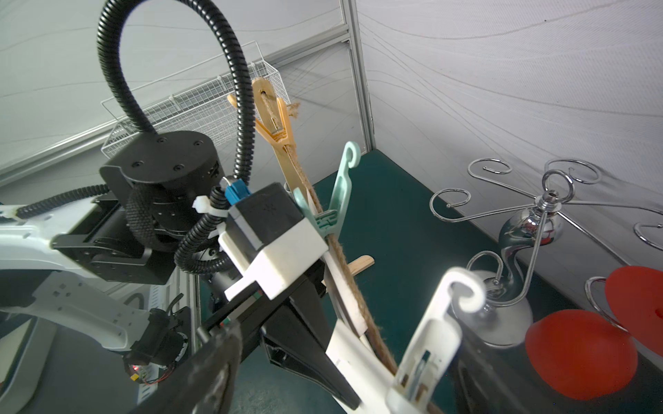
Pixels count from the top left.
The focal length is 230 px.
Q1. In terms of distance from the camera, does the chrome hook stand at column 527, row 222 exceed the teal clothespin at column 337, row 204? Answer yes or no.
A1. yes

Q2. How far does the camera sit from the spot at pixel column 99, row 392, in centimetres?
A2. about 53.3 centimetres

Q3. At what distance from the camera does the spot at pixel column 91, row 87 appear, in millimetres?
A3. about 482 millimetres

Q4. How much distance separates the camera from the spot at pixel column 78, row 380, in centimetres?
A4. about 56.2 centimetres

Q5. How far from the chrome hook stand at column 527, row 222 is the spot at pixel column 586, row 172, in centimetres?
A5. about 16.0 centimetres

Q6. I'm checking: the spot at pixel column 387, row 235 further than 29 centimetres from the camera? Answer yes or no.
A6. yes

